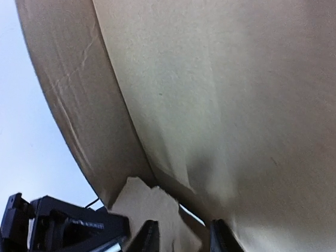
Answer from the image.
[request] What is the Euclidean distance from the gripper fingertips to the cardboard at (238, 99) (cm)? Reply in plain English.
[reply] Distance from the fingertips to the cardboard at (238, 99): 7.1 centimeters.
